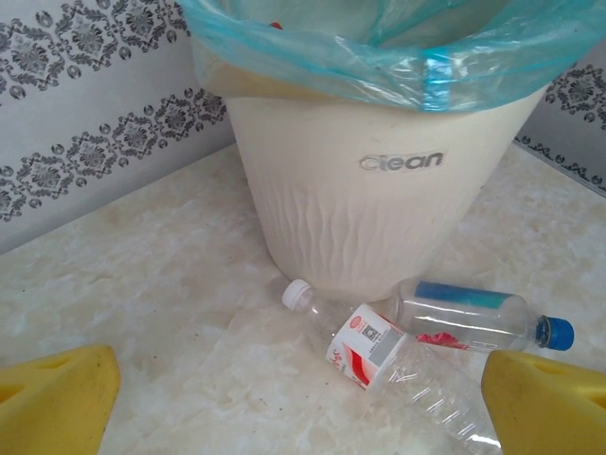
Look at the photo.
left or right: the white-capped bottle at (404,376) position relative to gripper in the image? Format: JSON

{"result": "right"}

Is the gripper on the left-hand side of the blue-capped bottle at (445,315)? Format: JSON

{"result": true}

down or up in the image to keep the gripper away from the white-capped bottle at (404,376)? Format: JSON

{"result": "up"}

